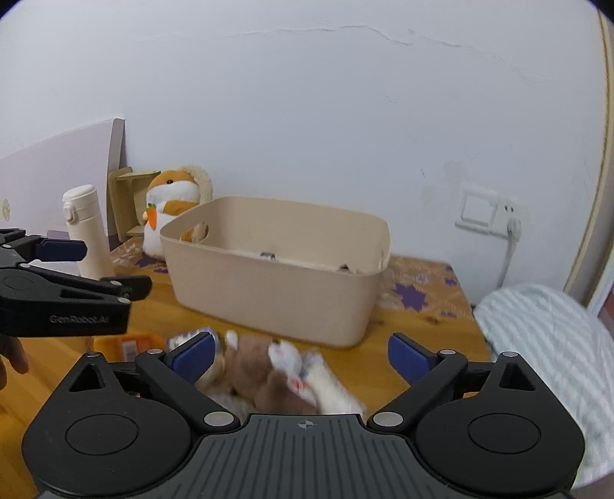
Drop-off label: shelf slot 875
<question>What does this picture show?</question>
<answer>It shows a beige open container and some plush toys on a wooden table, with black gripper parts in the foreground.</answer>
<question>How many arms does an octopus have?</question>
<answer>Eight arms</answer>
<question>Let me know the depth of the beige container at (269, 286). Answer in centimetres.</question>
<answer>30.9cm</answer>
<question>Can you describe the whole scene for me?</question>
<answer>A wooden table stands against a pale wall, holding a large beige bin, a pile of soft toys and a white bottle. Black gripper parts with blue pads reach in from the bottom, and another black device comes in from the left. A striped, pale cushion-like item sits on the right below a wall switch and socket.</answer>
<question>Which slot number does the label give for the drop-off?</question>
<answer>Slot 875</answer>
